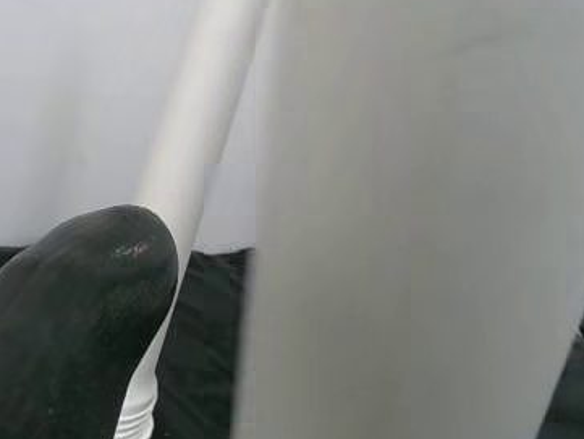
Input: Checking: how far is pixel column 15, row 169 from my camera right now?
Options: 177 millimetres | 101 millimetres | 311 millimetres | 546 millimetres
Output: 546 millimetres
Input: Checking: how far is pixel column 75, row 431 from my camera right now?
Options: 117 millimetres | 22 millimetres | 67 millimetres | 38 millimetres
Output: 67 millimetres
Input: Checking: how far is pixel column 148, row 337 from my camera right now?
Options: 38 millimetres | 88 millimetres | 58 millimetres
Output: 88 millimetres
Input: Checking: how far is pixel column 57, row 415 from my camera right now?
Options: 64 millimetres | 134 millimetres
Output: 64 millimetres
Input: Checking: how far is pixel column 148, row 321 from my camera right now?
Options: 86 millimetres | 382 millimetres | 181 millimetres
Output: 86 millimetres
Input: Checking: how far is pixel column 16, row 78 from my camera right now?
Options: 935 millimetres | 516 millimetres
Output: 516 millimetres
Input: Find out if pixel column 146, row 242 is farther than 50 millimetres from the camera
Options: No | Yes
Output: Yes
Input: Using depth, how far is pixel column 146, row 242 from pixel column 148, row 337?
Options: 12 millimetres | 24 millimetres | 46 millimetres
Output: 12 millimetres
